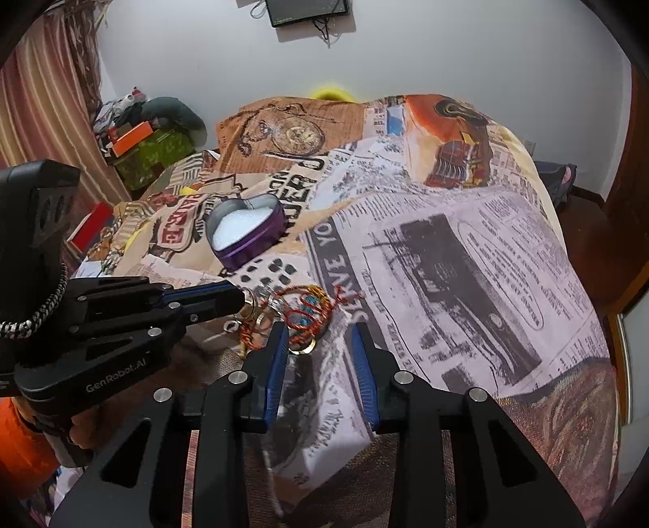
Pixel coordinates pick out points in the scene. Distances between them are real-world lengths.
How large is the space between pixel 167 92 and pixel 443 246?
198.0cm

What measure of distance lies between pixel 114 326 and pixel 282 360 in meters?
0.083

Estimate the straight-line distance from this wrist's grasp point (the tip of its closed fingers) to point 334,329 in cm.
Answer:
2.9

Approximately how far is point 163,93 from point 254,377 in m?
2.041

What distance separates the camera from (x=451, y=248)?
20.4cm

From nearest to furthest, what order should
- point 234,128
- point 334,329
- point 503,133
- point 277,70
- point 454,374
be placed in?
point 454,374 < point 334,329 < point 503,133 < point 234,128 < point 277,70

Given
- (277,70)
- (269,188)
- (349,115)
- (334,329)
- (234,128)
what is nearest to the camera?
(334,329)

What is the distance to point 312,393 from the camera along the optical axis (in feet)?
0.406

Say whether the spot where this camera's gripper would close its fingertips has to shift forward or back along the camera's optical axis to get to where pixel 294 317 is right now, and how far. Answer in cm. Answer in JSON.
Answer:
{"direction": "forward", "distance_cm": 3.9}

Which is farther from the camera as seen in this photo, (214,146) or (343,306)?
(214,146)

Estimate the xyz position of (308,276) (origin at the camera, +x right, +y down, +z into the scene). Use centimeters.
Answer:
(-0.6, 0.6, 19.5)

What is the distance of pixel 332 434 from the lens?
101 mm

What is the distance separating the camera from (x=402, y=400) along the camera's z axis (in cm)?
6.9

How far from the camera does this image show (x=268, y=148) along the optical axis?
52.7 centimetres

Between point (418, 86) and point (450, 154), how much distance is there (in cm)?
96.8

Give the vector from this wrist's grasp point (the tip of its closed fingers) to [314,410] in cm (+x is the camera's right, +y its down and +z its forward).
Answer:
(-0.2, 3.7, -1.5)

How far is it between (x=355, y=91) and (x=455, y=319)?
136.8 centimetres

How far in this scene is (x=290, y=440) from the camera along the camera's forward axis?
3.95 inches

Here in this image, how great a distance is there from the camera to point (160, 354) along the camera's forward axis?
3.63 inches

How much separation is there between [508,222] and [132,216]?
3.659 ft

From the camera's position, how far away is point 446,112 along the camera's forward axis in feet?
1.555

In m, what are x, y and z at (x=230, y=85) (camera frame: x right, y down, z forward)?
(-0.526, -1.119, 1.166)

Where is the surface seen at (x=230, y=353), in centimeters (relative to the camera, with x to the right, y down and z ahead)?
(-5.6, 5.5, 15.0)

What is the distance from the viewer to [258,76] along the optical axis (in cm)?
110.5

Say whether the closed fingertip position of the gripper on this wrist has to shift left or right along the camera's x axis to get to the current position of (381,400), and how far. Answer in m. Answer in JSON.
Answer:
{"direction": "right", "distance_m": 0.020}

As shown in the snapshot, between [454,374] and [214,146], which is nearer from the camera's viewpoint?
[454,374]

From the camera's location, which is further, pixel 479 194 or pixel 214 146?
pixel 214 146
